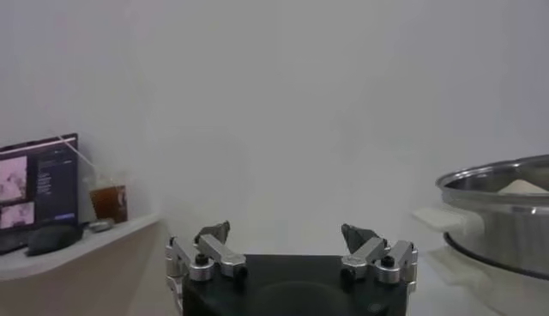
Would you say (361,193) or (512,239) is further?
(361,193)

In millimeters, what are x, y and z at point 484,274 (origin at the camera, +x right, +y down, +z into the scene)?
(214, 118, 286)

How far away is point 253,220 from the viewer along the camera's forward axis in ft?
2.34

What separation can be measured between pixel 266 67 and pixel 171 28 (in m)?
0.27

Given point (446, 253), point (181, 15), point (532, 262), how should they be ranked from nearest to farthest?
point (532, 262) < point (446, 253) < point (181, 15)

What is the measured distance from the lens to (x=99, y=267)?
2.534ft

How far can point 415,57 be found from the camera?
0.65 metres

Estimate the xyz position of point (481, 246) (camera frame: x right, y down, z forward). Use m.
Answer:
(0.211, 0.090, 0.286)

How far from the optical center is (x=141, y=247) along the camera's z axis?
0.76 metres

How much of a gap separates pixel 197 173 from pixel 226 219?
5.45 inches

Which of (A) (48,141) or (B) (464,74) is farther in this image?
(A) (48,141)

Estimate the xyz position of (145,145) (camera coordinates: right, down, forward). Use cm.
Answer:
(-34.4, -3.6, 74.2)

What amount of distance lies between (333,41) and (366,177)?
332mm

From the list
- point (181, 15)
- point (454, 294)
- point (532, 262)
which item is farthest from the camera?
point (181, 15)

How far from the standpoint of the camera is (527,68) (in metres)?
0.62

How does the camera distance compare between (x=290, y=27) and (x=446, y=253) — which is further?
(x=290, y=27)

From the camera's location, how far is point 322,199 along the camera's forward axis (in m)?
0.69

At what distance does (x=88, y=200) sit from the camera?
0.74m

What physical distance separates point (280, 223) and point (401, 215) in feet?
0.95

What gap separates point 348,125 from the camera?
0.67 m

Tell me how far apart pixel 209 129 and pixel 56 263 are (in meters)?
0.41

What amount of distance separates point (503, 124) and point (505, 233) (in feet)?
1.63

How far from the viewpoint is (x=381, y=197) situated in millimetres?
670
